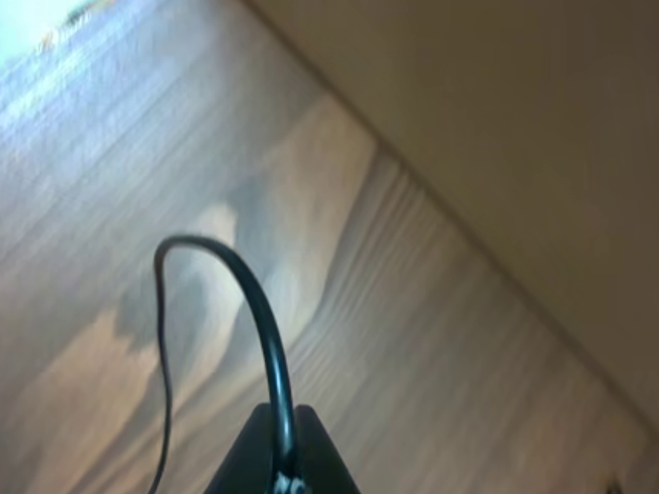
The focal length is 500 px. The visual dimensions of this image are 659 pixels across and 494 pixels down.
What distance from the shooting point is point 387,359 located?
352 millimetres

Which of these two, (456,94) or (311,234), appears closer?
(456,94)

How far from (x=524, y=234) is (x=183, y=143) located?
23.0 centimetres

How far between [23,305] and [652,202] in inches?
13.21

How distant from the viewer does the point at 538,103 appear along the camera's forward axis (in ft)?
0.813

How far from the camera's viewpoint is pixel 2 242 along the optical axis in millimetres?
277

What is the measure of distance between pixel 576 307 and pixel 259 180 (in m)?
0.236

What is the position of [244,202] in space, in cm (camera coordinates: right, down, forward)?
(-5.8, -3.0, 33.2)

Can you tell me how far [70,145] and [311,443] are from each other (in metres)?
0.289

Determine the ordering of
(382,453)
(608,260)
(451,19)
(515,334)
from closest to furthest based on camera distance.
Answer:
(451,19)
(608,260)
(382,453)
(515,334)

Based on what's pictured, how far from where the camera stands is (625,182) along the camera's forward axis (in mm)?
249

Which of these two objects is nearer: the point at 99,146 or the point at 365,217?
the point at 99,146

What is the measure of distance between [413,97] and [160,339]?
0.693 ft

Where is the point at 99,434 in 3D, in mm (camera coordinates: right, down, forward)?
(-135, 110, 280)

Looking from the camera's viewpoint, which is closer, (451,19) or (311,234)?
(451,19)

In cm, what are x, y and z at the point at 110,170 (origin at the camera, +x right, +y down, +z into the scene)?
(-13.8, -4.9, 30.5)

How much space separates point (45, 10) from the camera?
30.7 centimetres

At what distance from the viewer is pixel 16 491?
26.0 cm

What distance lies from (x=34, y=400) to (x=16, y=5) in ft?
0.805

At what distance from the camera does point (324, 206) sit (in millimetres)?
353

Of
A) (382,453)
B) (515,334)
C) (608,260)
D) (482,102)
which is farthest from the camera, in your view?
(515,334)

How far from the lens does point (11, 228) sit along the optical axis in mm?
280

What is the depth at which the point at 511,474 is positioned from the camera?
373mm
